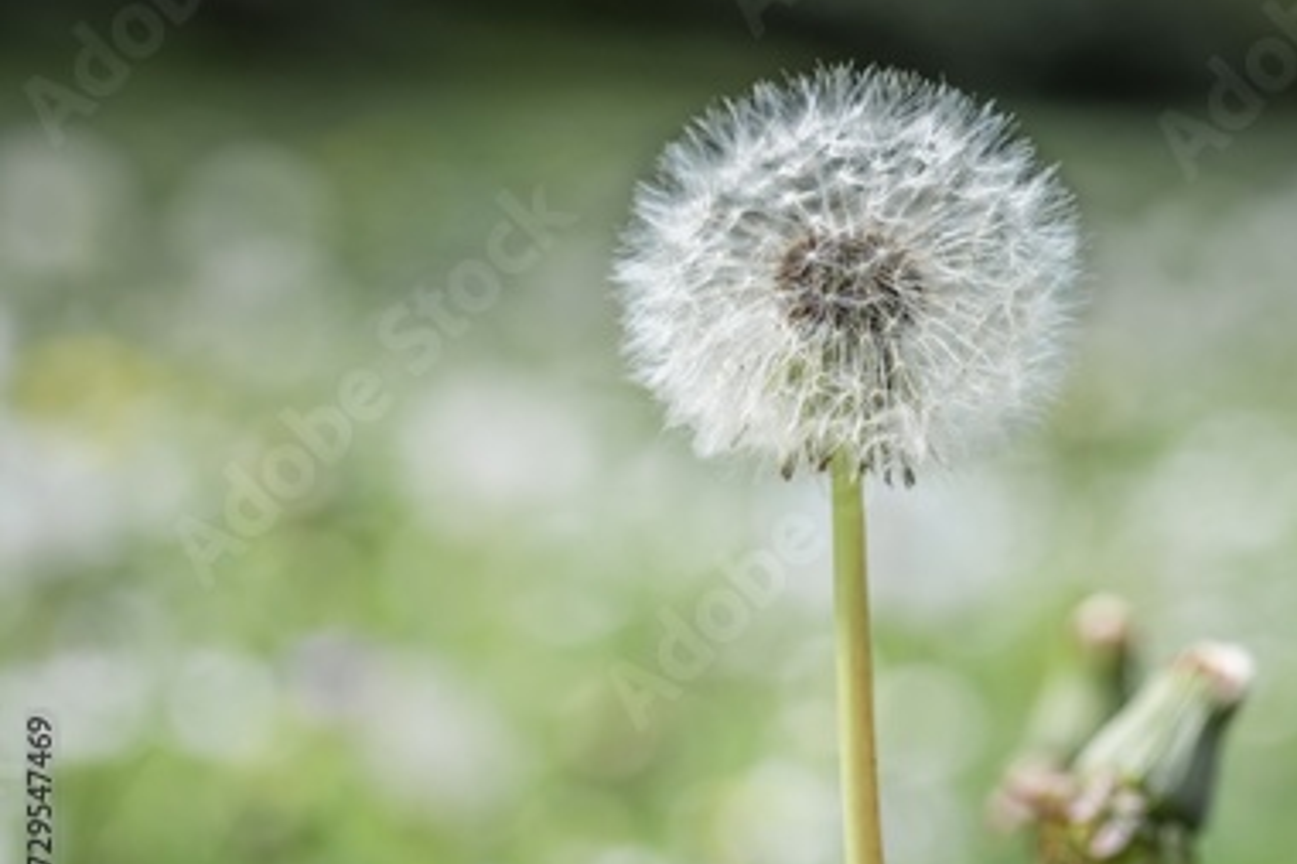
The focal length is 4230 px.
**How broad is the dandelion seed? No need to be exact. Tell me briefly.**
Close to 5 centimetres.

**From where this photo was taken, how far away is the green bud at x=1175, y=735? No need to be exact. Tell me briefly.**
About 42 centimetres.

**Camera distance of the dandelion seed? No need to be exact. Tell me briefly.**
41 centimetres, roughly.

